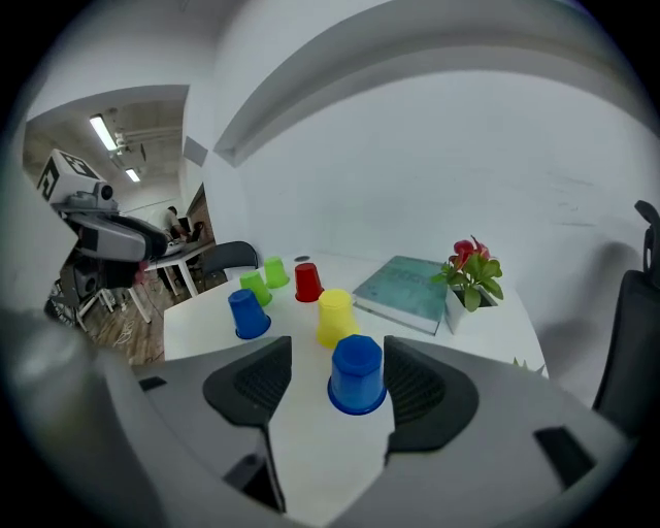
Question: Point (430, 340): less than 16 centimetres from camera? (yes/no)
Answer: no

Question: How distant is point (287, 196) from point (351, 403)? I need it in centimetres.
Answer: 76.9 centimetres

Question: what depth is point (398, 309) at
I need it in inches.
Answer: 9.9 inches

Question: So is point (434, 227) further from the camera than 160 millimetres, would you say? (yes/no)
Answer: yes

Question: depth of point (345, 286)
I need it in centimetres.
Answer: 40.1 centimetres

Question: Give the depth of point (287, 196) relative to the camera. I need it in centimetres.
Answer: 69.5 centimetres

